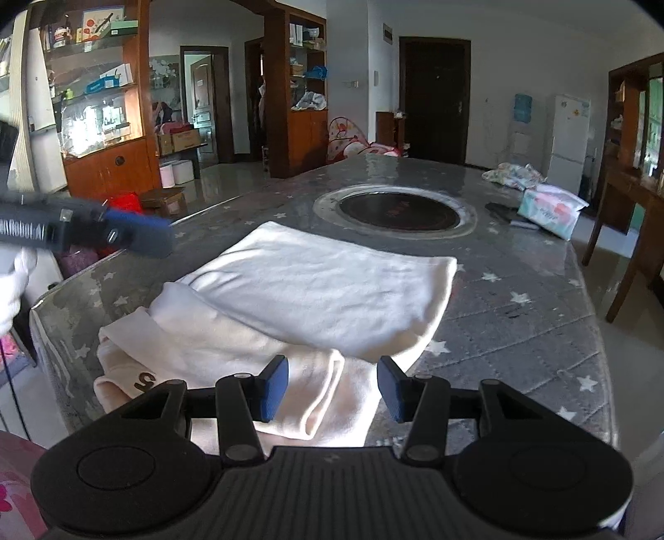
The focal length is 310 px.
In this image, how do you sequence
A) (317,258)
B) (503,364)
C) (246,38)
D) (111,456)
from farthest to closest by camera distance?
1. (246,38)
2. (317,258)
3. (503,364)
4. (111,456)

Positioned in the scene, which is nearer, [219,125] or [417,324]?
[417,324]

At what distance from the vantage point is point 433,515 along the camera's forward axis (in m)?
0.037

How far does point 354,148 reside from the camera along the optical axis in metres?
3.384

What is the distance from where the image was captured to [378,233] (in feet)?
1.551

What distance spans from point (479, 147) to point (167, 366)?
4649 mm

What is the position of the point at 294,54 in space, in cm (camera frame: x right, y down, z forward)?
(-46.1, -283.3, 294.9)

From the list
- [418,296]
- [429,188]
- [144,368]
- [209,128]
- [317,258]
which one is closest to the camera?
[144,368]

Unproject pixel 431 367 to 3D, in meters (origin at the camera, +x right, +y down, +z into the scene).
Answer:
(0.083, 0.067, 0.242)

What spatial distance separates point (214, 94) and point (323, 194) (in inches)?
190.17

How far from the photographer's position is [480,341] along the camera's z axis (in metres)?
0.265

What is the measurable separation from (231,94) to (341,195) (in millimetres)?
4779

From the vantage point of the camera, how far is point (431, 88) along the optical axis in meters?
3.670

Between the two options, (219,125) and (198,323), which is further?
(219,125)

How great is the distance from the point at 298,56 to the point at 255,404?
13.643 ft

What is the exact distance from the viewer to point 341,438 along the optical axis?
0.176 meters

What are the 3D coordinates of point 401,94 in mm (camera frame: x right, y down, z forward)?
(1049, -2883, 3887)

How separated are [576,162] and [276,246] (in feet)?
13.585

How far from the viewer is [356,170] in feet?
2.830

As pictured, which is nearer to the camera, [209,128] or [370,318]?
[370,318]

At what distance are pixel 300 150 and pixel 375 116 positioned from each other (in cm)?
112.2

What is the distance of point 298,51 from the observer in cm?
299.8

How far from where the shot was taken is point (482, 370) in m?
0.235
